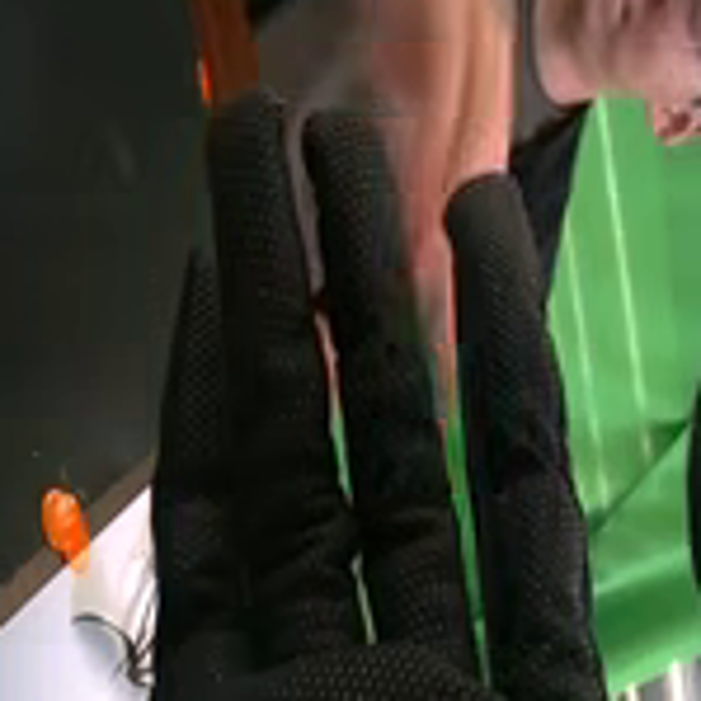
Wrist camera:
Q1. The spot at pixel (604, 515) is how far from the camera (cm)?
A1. 136.5cm

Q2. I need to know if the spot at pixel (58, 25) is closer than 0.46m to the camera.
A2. yes

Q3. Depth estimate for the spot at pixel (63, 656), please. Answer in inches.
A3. 7.6in

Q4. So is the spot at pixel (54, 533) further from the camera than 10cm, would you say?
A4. yes

